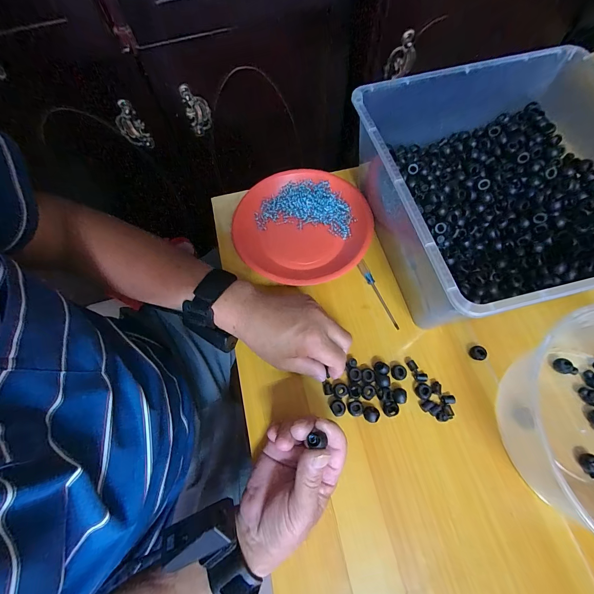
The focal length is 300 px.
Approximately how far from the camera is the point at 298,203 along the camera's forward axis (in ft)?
1.480

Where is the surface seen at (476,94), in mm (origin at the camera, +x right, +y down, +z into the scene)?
(234, -265, 388)

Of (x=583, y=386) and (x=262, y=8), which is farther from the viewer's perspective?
(x=262, y=8)

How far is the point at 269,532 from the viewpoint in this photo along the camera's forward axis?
0.856 feet

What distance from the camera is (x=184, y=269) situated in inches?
12.63

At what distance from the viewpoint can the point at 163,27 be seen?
1.332 feet

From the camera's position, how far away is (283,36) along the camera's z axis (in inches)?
17.89

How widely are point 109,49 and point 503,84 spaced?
536 mm

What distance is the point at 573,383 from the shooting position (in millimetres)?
353

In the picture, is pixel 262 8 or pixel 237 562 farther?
pixel 262 8

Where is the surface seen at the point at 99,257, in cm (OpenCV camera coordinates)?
(-20.7, -4.2, 30.9)

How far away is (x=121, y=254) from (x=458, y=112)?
46.5 centimetres

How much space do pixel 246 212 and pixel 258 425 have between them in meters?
0.298

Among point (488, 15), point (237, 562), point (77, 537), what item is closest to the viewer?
point (77, 537)

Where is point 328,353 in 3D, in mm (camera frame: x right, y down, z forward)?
(32, 59, 313)

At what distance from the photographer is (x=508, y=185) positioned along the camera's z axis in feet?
1.298

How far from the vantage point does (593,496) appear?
1.015 feet

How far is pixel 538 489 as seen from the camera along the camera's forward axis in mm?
312

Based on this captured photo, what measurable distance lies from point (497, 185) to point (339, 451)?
1.260 feet

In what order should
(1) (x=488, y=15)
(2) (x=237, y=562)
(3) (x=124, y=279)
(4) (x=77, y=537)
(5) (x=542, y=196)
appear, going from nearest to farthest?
(4) (x=77, y=537), (2) (x=237, y=562), (3) (x=124, y=279), (5) (x=542, y=196), (1) (x=488, y=15)

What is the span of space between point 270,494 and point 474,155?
50.0 centimetres

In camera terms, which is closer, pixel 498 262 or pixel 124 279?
pixel 124 279

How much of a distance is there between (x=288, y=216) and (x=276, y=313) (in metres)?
0.196
